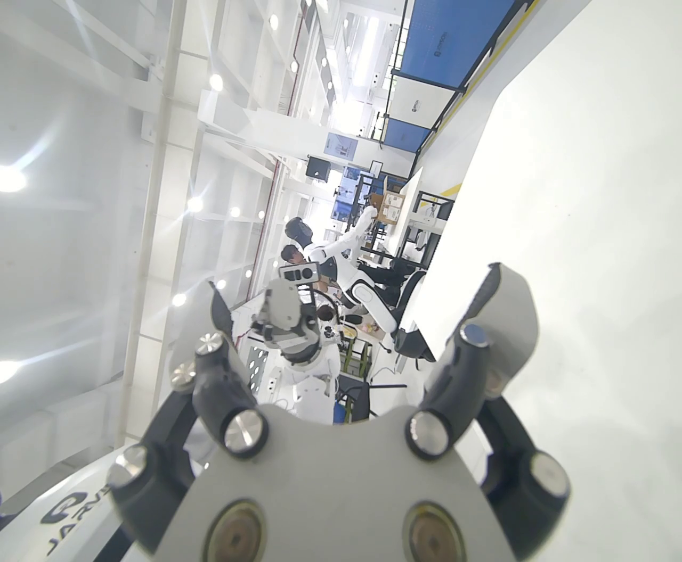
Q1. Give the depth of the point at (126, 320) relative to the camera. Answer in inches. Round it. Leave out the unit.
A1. 162

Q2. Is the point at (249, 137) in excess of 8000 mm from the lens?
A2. no

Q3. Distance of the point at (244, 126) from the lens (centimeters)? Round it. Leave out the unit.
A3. 487

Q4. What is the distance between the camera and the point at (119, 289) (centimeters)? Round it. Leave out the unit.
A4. 384

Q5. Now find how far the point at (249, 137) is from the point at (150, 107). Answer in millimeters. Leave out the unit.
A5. 1775

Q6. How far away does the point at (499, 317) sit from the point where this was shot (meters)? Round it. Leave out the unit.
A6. 0.08

